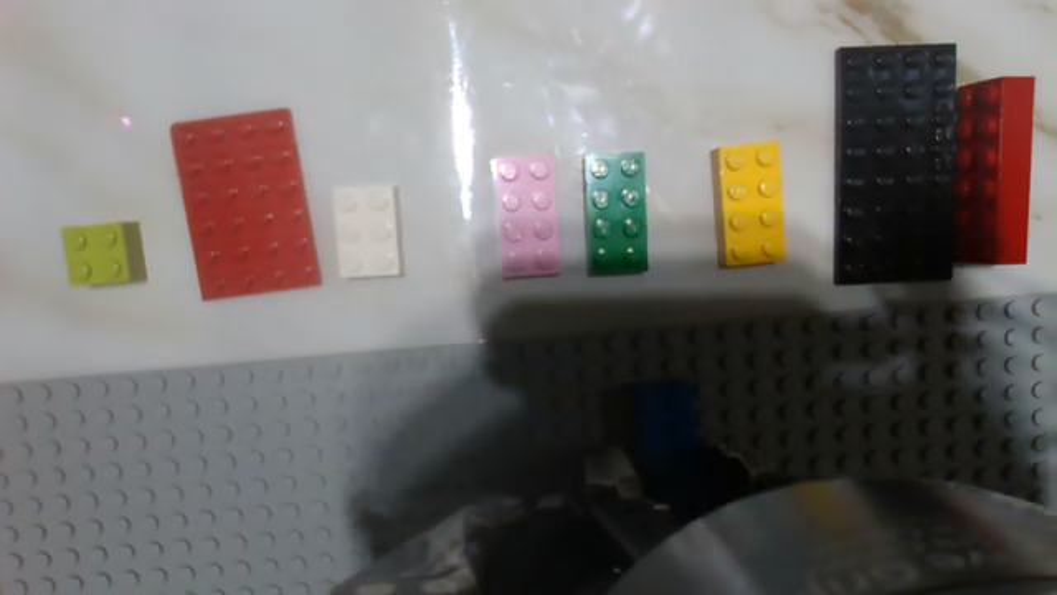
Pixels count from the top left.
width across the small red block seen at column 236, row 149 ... 3.1 centimeters.
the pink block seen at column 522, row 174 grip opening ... 1.5 centimeters.
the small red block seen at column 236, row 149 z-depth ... 19.8 centimeters.
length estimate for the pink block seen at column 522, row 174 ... 3.1 centimeters.
